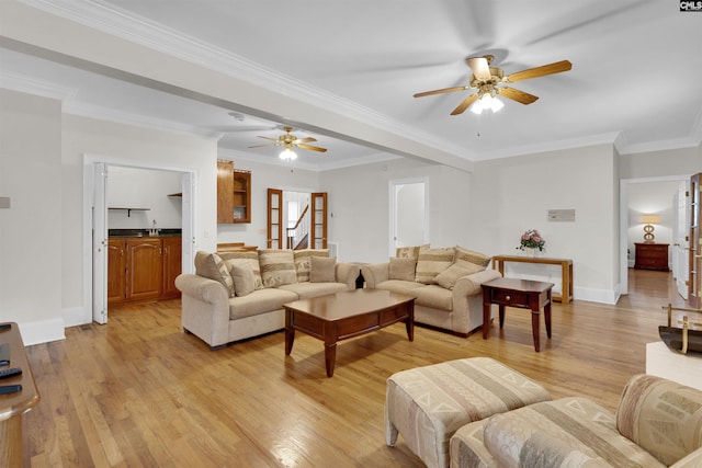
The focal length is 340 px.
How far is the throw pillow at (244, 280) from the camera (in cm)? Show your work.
Endpoints: (242, 265), (242, 296)
True size ≈ 34.6 cm
Apparent size = 296 − 265 = 31 px
Depth = focal length × true size / apparent size = 340 × 34.6 / 31 = 379.5 cm
